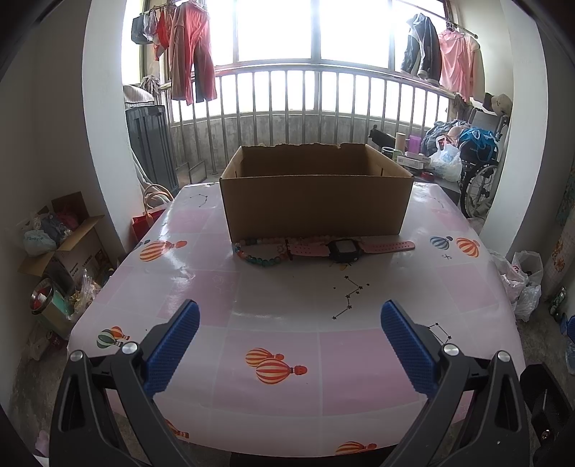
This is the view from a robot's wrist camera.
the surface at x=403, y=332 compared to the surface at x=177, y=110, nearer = the surface at x=403, y=332
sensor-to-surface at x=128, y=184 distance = 78.7 cm
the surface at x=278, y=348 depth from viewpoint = 19.3 cm
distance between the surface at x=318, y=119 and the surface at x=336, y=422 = 184.2 cm
